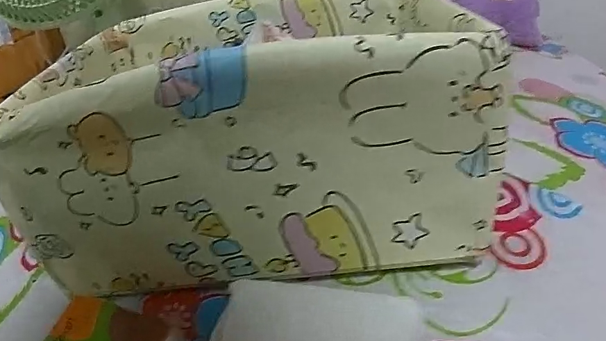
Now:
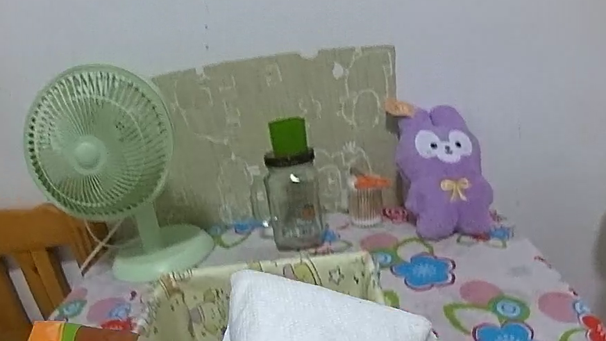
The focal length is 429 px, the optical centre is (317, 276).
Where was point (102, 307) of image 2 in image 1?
hidden
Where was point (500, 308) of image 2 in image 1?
[576, 107]
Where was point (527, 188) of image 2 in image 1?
[570, 21]
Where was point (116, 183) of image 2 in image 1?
out of view
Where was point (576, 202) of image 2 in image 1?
out of view
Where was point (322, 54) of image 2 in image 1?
out of view
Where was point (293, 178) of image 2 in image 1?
out of view
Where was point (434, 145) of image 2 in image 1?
out of view
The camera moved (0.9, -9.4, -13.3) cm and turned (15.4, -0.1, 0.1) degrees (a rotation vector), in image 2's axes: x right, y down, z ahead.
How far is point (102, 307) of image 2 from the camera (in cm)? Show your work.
Same point in image 1: hidden, so can't triangulate
Estimated depth ≈ 53.9 cm
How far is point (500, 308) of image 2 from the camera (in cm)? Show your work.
Same point in image 1: (576, 107)
Lens distortion: too large to triangulate
Estimated depth ≈ 44.2 cm
